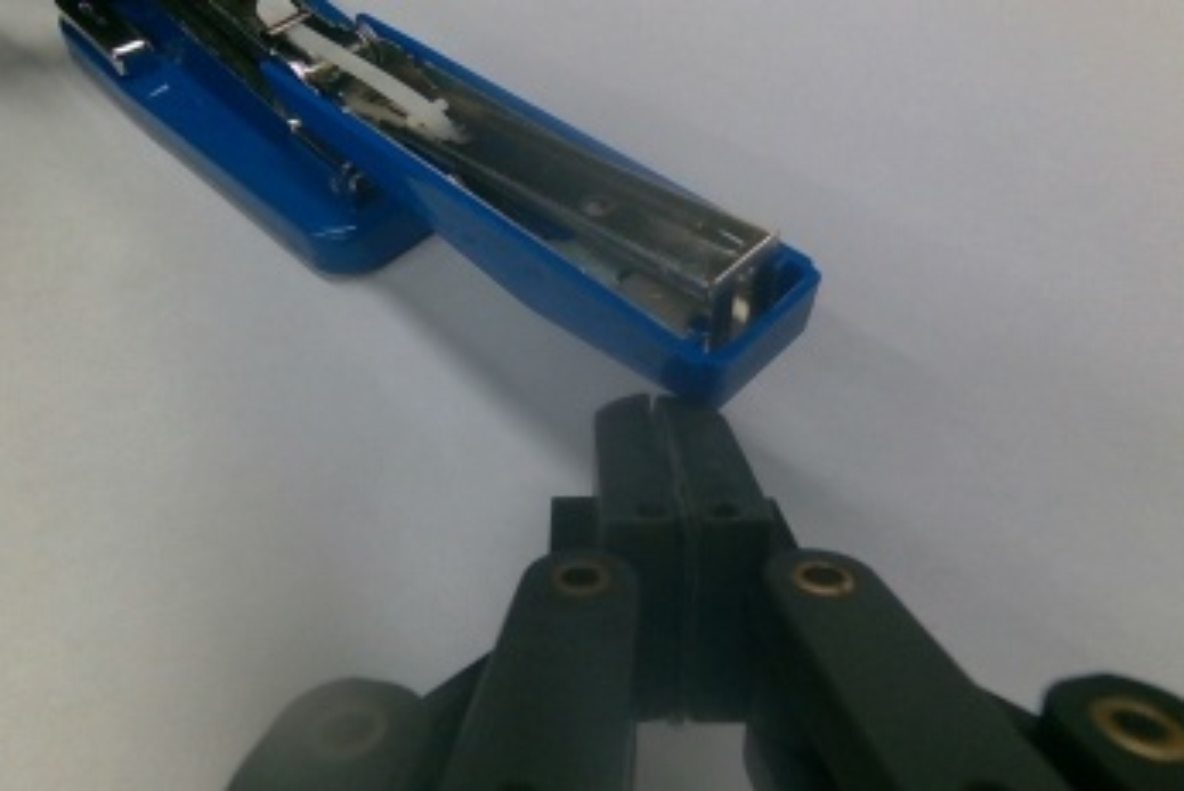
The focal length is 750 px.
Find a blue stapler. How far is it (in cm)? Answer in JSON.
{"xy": [367, 145], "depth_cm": 13.2}
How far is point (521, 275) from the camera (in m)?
0.122
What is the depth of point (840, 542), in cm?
12.1
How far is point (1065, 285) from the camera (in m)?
0.150
